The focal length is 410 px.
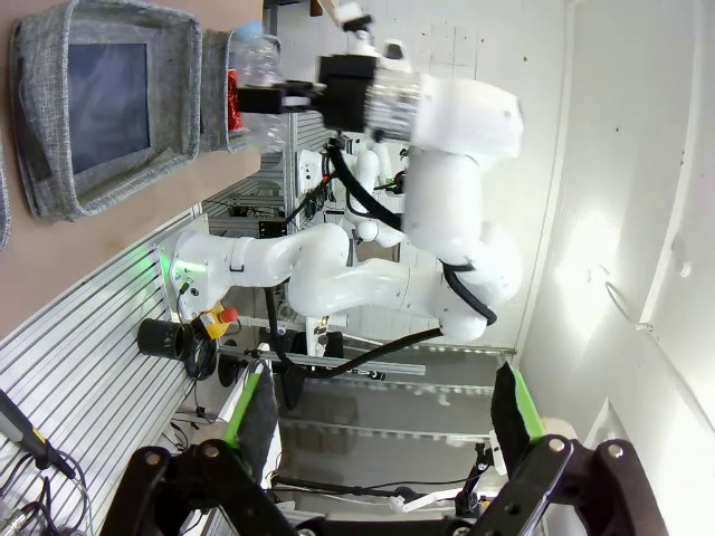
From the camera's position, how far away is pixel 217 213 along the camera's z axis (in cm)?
214.0

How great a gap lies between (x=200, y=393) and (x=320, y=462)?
7.005 feet

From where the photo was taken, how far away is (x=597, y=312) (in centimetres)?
233.0

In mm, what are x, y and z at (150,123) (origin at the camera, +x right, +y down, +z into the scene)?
(-311, -223, 509)

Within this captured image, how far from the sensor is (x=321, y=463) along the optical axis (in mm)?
2847

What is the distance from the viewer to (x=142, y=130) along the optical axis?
0.494m

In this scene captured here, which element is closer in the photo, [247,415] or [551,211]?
[247,415]

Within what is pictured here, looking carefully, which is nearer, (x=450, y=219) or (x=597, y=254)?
(x=450, y=219)

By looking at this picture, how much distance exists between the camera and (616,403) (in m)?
1.916

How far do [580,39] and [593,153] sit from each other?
3.419 feet

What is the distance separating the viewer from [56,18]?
22.5 cm

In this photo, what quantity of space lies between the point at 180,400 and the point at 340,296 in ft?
1.685

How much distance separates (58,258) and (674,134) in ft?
7.531

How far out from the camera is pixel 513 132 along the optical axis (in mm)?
402

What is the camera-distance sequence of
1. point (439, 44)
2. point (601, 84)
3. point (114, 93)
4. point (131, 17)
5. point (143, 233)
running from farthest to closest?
point (439, 44) > point (601, 84) > point (143, 233) > point (114, 93) > point (131, 17)

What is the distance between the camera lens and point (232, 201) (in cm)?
234.1

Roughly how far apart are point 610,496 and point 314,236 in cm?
84.2

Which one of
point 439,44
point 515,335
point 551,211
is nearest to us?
point 439,44

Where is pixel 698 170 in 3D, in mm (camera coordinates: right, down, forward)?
(1520, -478, 1333)

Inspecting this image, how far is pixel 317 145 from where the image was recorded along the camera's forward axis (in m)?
2.319

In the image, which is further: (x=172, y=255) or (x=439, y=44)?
(x=439, y=44)

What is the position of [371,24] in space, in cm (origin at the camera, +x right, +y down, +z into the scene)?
(1.0, -28.4, 39.6)

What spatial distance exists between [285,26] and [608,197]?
9.823ft
